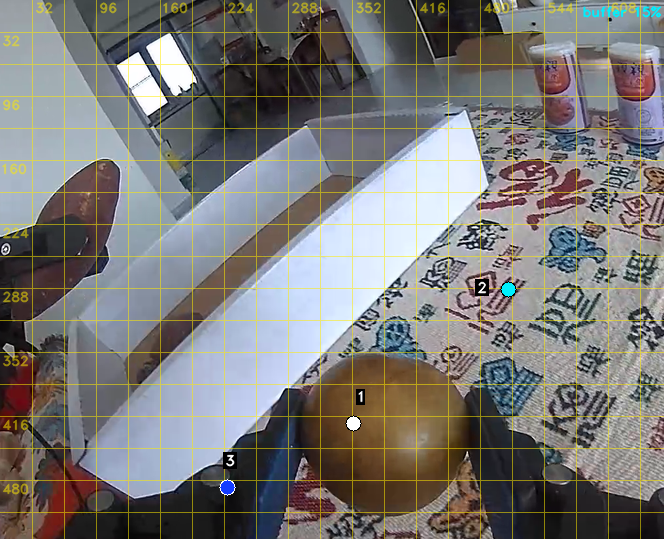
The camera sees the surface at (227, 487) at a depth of three inches.
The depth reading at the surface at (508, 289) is twelve inches.
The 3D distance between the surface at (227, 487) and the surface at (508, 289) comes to eleven inches.
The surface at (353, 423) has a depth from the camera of four inches.
